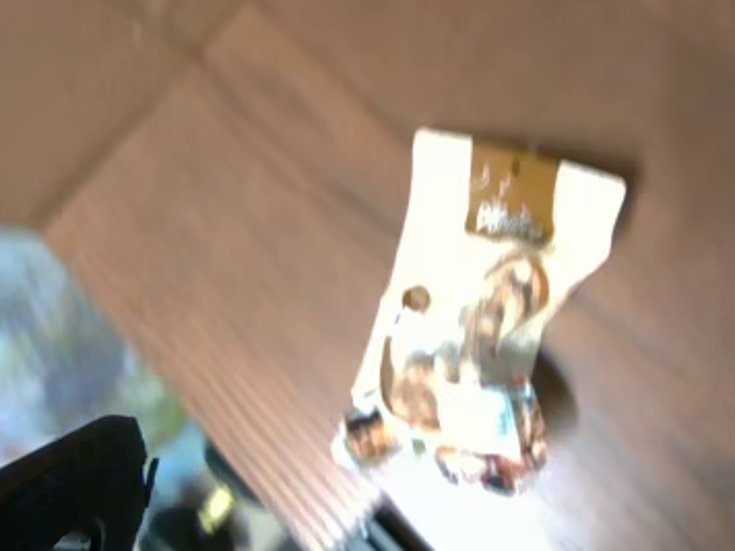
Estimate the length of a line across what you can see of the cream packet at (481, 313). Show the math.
Actual size ≈ 20.8 cm
Endpoints: (441, 469), (523, 151)
Size in pixels = √((523 − 441)² + (469 − 151)²) = 328 px
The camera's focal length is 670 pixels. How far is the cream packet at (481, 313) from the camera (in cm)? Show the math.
Distance = focal length × actual size ÷ size in pixels = 670 × 20.8 ÷ 328 = 42.5 cm
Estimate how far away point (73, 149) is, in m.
0.543
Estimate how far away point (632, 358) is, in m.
0.439
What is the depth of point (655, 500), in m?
0.423
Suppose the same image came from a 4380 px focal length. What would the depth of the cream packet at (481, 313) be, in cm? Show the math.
Distance = focal length × actual size ÷ size in pixels = 4380 × 20.8 ÷ 328 = 277.8 cm
